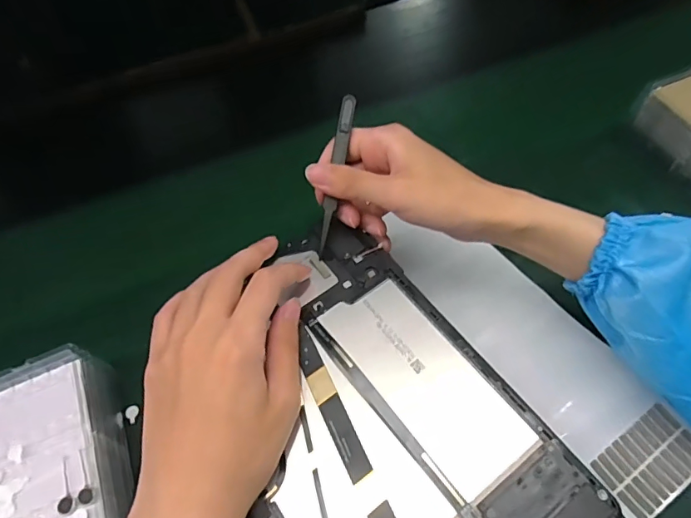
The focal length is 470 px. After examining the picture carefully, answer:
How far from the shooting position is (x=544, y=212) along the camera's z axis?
0.30m

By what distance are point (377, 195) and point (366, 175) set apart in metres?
0.01

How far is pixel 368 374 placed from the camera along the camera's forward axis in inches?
10.90

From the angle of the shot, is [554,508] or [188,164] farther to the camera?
[188,164]

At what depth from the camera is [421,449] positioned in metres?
0.25

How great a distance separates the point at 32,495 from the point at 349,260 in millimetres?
244

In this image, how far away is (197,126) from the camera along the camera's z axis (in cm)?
67.6

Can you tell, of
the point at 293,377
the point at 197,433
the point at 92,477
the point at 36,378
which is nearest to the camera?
the point at 197,433

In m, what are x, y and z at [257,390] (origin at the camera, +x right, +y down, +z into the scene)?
(-0.045, 0.067, 0.240)

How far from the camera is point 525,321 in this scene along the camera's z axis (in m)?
0.36

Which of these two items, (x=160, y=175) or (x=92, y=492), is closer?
(x=92, y=492)

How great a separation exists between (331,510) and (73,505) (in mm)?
161

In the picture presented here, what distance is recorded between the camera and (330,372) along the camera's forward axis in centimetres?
28.4

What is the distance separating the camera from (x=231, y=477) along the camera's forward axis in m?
0.23

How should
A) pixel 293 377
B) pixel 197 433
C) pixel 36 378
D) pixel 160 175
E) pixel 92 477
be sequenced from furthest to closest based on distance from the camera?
1. pixel 160 175
2. pixel 36 378
3. pixel 92 477
4. pixel 293 377
5. pixel 197 433

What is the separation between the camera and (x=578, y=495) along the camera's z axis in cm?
23.6

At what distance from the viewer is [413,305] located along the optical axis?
0.999 ft

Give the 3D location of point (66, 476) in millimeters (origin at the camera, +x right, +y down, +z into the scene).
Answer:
(-173, 135, 293)

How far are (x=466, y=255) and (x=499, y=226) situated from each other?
0.297ft

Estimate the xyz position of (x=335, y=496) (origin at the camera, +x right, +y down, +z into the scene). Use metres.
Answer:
(-0.005, 0.125, 0.247)

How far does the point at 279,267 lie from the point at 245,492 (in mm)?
119

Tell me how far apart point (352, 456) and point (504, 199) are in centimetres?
18.2

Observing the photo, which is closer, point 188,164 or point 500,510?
point 500,510
